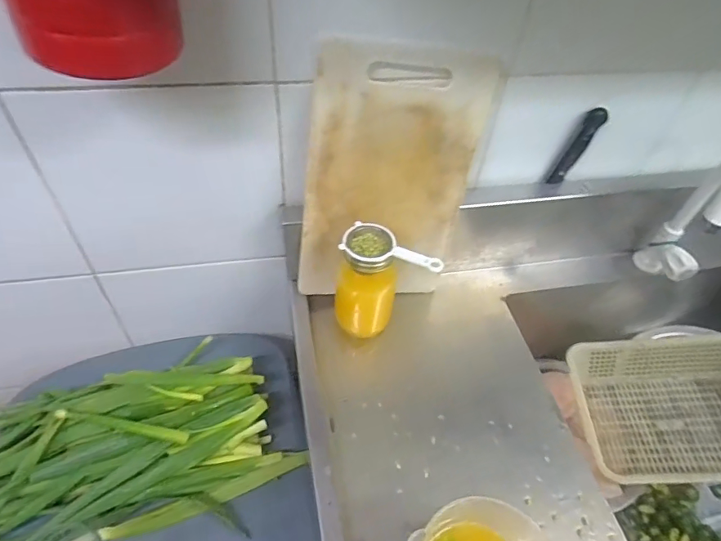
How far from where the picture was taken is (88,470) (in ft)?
2.04

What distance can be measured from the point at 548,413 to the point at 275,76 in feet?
1.88

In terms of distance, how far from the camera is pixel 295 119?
2.017ft

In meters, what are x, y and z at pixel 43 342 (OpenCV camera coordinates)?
(-0.658, 0.149, 0.969)

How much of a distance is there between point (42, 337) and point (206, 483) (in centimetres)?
57.3

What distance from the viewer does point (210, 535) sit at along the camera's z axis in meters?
0.62

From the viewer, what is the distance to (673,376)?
951 mm

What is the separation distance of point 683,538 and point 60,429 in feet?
3.42

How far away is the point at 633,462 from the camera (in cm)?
87.7

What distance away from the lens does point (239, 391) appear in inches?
28.13

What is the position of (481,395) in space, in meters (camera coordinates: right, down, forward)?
(0.173, 0.179, 0.668)

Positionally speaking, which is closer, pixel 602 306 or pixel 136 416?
pixel 136 416

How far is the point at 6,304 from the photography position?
2.981 ft

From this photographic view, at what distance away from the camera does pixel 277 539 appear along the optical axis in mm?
633

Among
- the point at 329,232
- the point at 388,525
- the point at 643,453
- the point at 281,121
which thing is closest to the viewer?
the point at 388,525

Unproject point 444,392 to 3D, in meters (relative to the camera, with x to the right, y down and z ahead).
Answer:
(0.120, 0.175, 0.669)

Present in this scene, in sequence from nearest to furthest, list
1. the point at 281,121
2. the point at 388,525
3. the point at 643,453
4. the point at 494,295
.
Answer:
the point at 388,525
the point at 281,121
the point at 494,295
the point at 643,453

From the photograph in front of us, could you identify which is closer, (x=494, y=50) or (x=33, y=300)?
(x=494, y=50)

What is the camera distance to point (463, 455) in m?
0.60

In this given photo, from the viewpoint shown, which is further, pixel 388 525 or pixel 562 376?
pixel 562 376

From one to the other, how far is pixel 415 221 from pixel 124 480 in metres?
0.53

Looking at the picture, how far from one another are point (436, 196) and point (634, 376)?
2.062 feet

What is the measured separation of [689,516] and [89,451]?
1.02 m
